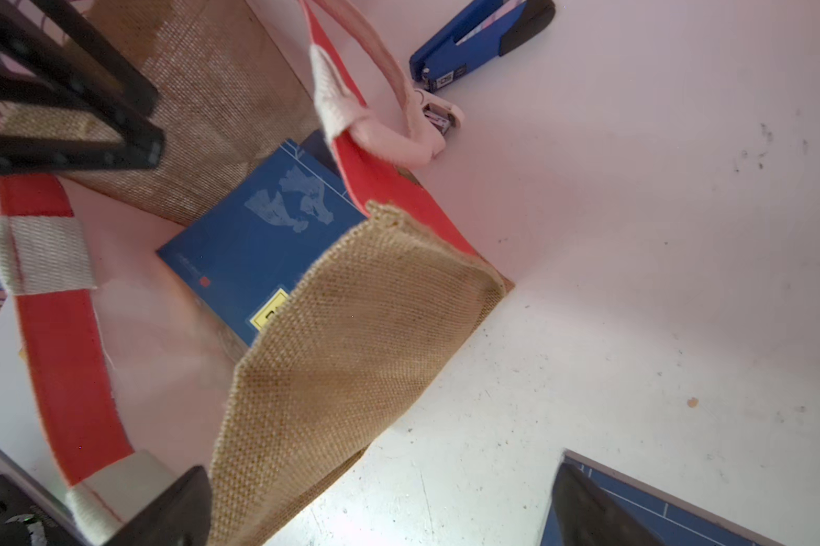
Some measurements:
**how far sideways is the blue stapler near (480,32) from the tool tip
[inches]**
right by 3.9 inches

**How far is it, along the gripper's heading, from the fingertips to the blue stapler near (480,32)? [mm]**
386 millimetres

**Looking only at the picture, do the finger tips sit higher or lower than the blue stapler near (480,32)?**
lower

